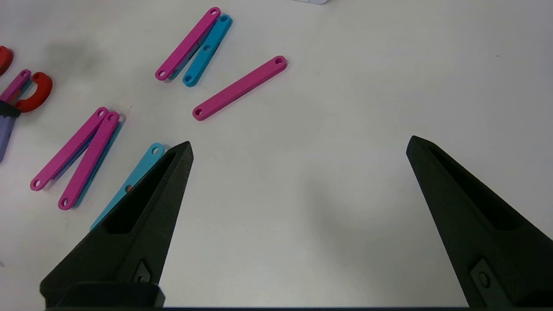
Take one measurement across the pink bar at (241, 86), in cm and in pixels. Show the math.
Real size ≈ 12.7 cm
Edges: (194, 116), (285, 59)
Apparent size = √((285 − 194)² + (116 − 59)²) = 107 px
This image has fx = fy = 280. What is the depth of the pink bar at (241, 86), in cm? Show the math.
Distance from the camera = focal length × real size / apparent size = 280 × 12.7 / 107 = 33.2 cm
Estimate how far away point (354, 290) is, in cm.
23.1
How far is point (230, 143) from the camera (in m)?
0.313
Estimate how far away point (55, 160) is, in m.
0.347
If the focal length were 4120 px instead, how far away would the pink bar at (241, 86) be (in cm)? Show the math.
Distance from the camera = focal length × real size / apparent size = 4120 × 12.7 / 107 = 489.0 cm
